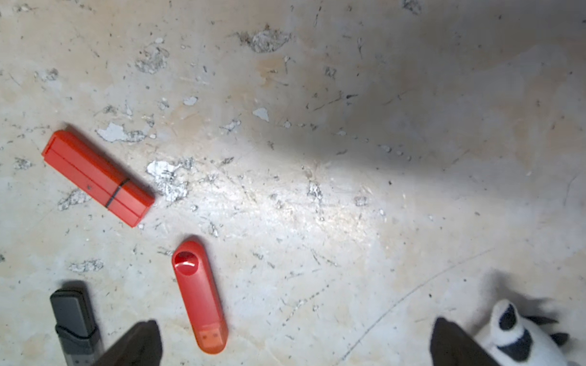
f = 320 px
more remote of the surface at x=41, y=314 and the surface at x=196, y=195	The surface at x=41, y=314
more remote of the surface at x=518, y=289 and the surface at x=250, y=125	The surface at x=518, y=289
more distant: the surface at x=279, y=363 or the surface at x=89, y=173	The surface at x=279, y=363
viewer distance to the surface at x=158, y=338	101 mm
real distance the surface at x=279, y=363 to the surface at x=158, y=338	117 mm
